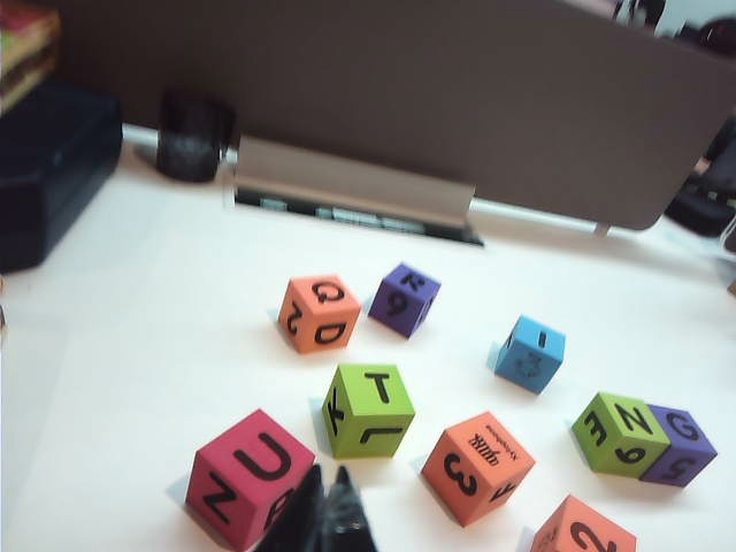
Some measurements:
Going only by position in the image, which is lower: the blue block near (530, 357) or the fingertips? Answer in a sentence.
In the image, the fingertips appear lower than the blue block near (530, 357).
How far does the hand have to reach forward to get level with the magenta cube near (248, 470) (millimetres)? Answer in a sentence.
Moving straight along its axis, the tool tip reaches the level of the magenta cube near (248, 470) after 143 millimetres.
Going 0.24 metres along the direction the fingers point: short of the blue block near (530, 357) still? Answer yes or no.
Yes
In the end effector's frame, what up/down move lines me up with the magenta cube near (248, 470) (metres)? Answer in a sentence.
The gripper's vertical error to the magenta cube near (248, 470), expressed in its own frame, is 0.16 metres down.
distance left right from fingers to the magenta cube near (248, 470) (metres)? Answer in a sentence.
Compared with the fingertips, the magenta cube near (248, 470) sits off to the side by 0.07 metres to the left.
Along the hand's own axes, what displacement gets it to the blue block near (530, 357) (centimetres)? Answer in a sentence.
The hand-frame displacement from the fingertips to the blue block near (530, 357) is 16 centimetres to the right, 24 centimetres down and 35 centimetres forward.
